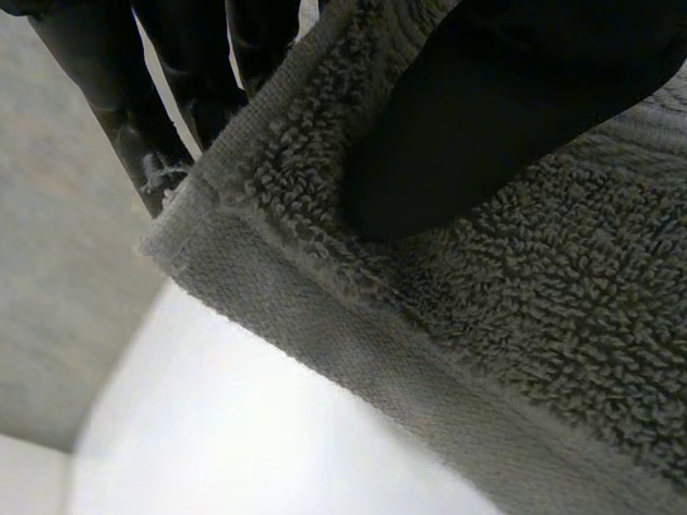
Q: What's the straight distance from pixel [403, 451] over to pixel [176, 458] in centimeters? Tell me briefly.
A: Just about 19.4 centimeters.
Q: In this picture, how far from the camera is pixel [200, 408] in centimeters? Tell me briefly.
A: Pixel [200, 408] sits about 30.2 centimeters away.
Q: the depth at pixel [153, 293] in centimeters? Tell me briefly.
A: Around 54.5 centimeters.
